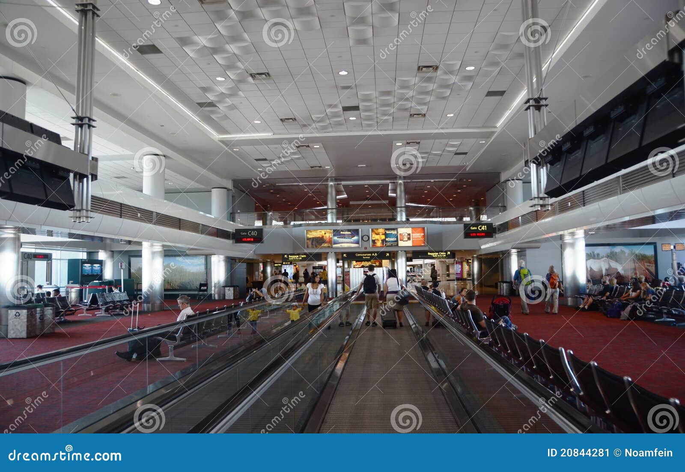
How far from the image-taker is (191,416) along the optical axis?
9.46 feet

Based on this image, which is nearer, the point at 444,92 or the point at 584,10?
the point at 584,10

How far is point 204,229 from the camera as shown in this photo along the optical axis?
73.0 ft

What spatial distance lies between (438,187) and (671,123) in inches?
1017

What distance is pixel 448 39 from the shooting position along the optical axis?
1077cm

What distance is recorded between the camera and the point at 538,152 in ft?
23.1

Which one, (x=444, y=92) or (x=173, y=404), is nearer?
(x=173, y=404)

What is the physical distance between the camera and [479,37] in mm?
10711

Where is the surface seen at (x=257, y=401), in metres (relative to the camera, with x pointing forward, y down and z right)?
(3.18, 1.09, -0.56)

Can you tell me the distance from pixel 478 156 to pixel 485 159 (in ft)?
2.85

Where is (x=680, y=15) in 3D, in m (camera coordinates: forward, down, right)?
(3.94, -1.80, 2.76)

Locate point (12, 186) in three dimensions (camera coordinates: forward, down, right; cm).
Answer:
(554, -57, -380)

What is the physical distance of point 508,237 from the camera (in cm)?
2188

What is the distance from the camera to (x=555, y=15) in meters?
9.68

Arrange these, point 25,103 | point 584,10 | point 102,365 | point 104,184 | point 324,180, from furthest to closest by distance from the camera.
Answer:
point 324,180 > point 104,184 > point 25,103 > point 584,10 > point 102,365

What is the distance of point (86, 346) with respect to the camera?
443cm

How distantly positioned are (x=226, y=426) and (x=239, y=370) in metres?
1.21

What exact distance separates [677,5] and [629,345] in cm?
636

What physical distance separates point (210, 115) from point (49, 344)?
321 inches

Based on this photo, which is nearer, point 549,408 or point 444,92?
point 549,408

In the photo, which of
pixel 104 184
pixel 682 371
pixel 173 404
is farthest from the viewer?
pixel 104 184

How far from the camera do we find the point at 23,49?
996cm

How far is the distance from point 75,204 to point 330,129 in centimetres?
1173
